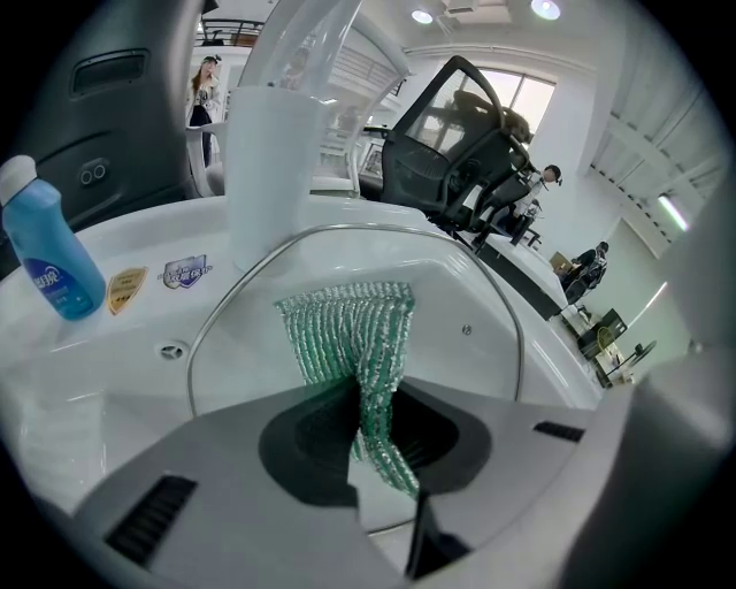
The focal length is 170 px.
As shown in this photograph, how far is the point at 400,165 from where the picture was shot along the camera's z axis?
565 millimetres

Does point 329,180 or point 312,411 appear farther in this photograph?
point 329,180

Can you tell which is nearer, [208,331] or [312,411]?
[312,411]

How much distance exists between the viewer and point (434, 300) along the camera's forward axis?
226 millimetres

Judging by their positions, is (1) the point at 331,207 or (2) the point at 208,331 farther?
(1) the point at 331,207

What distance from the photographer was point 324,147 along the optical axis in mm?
450

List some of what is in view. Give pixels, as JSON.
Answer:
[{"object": "blue bottle", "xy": [51, 259]}, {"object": "green mesh cloth", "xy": [345, 329]}]

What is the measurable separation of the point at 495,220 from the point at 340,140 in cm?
190.3

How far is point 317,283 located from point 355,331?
0.209ft

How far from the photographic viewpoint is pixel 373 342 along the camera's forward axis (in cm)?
8.7

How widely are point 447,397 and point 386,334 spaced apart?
43 millimetres

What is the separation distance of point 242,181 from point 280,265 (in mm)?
63

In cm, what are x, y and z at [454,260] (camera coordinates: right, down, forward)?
(12.1, -4.6, 22.9)

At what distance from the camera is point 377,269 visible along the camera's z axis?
0.171 m

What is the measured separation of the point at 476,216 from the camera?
108.7 cm

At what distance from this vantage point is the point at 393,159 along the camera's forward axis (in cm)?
53.5

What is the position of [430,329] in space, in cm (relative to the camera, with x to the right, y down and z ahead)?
(8.6, 5.1, 23.4)

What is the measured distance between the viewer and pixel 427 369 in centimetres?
22.5
